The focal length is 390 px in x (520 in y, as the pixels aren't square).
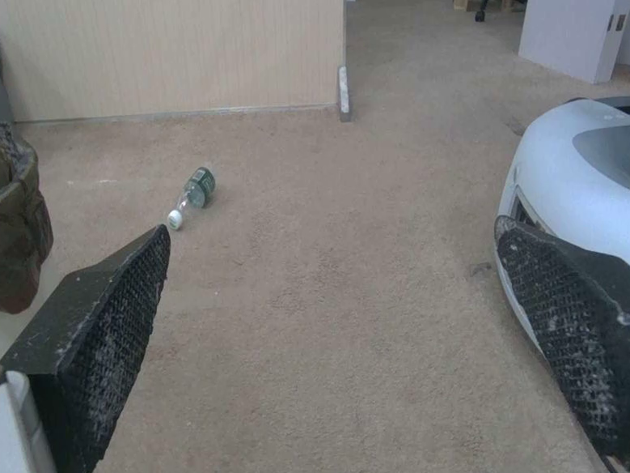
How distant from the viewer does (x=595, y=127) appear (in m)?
0.561

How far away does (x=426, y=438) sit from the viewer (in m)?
0.520

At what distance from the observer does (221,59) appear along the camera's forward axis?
4.529 feet

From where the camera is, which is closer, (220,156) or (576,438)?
(576,438)

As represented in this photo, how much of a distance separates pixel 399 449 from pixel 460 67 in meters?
1.472

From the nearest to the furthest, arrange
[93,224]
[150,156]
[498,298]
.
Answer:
[498,298]
[93,224]
[150,156]

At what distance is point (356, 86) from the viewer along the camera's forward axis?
5.047ft

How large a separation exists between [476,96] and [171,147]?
3.510 ft

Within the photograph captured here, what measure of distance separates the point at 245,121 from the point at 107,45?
1.752 ft

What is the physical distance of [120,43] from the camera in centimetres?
135.1

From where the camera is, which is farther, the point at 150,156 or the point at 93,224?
the point at 150,156

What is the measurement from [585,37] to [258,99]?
121.1 centimetres

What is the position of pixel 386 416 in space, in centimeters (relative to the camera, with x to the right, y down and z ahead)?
(9.6, 18.4, 54.3)

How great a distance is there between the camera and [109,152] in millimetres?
1235

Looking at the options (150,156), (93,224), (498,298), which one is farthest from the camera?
(150,156)

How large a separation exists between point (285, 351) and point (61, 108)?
4.341 feet

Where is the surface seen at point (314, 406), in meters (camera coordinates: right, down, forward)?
(-0.002, 0.179, 0.559)

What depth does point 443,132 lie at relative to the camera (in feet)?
3.983

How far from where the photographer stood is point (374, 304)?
2.292 feet

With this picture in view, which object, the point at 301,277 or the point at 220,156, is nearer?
the point at 301,277

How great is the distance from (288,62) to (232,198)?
0.576 m

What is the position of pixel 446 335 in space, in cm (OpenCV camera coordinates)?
(21.0, 11.9, 64.0)

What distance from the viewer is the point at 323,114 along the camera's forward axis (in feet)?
4.456
